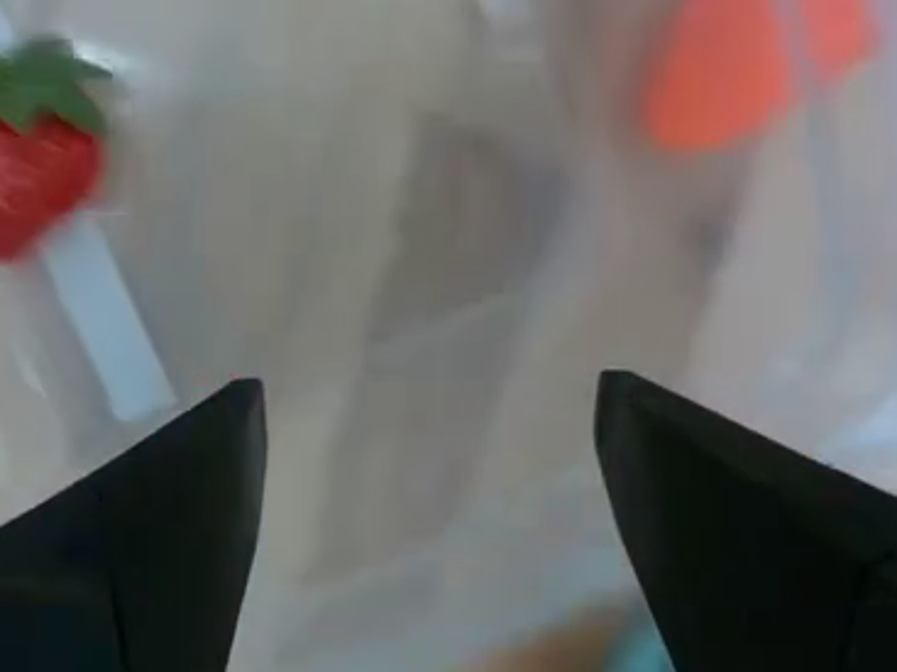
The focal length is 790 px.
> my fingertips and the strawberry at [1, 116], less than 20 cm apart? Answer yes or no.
yes
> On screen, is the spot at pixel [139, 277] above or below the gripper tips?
above
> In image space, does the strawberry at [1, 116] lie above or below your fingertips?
above
